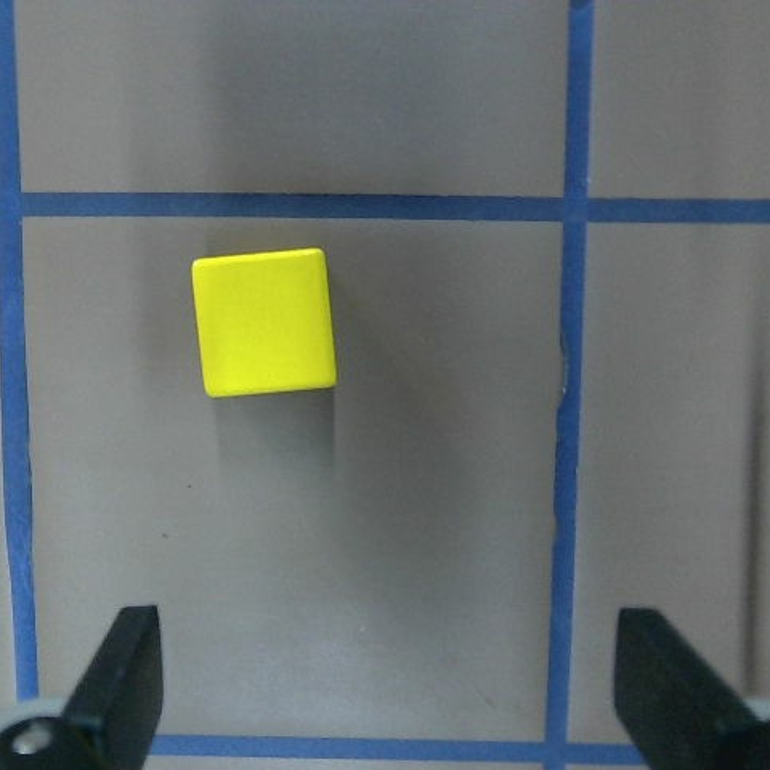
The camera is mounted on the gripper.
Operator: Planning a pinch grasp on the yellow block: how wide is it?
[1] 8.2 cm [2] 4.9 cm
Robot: 2
